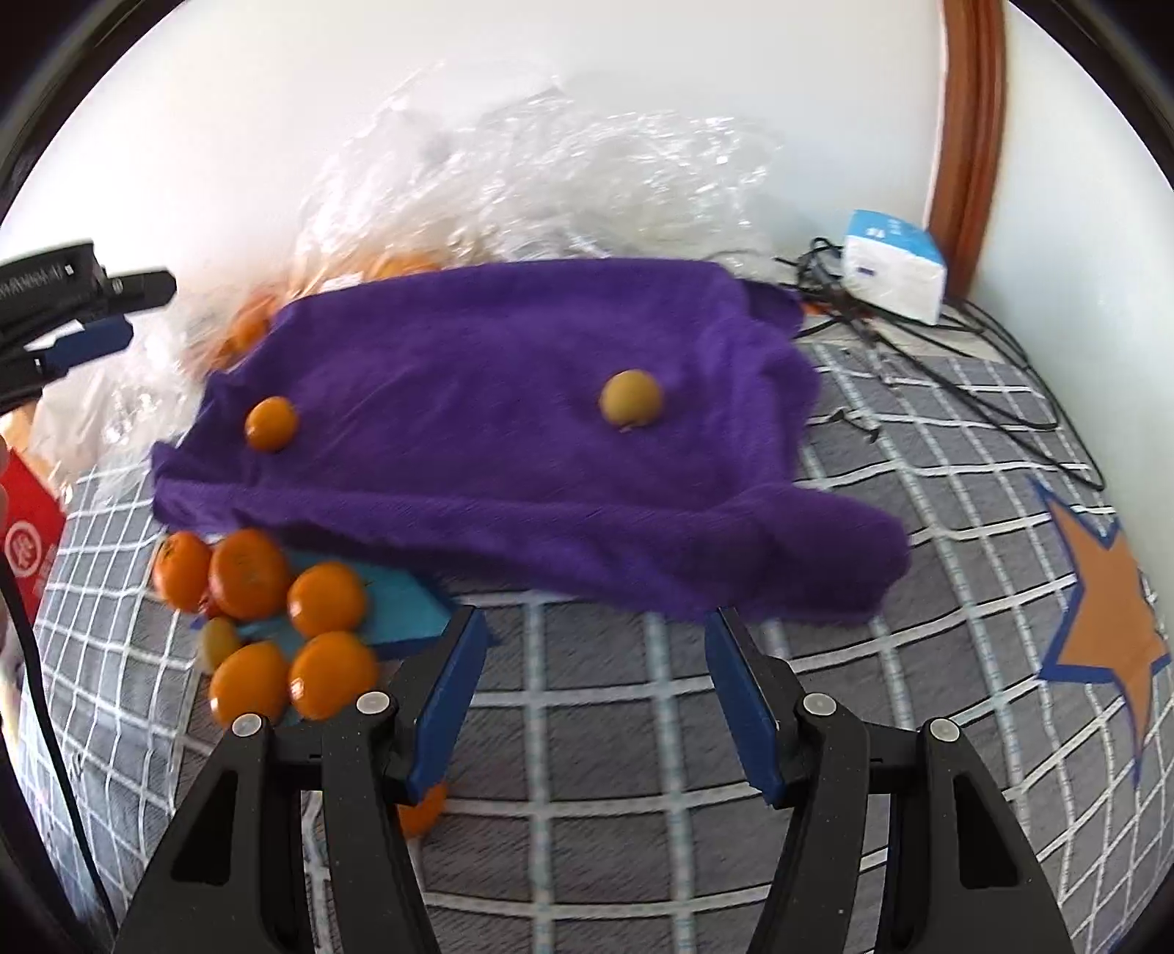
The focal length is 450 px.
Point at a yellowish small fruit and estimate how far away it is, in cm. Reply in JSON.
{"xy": [630, 396], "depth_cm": 19.7}
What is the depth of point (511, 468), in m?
0.20
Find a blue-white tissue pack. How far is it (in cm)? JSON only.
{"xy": [891, 265], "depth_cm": 26.4}
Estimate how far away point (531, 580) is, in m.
0.16
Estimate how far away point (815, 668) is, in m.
0.14
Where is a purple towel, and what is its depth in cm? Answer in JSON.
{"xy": [513, 410], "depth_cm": 22.3}
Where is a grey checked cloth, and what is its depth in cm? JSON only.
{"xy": [624, 770], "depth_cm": 12.4}
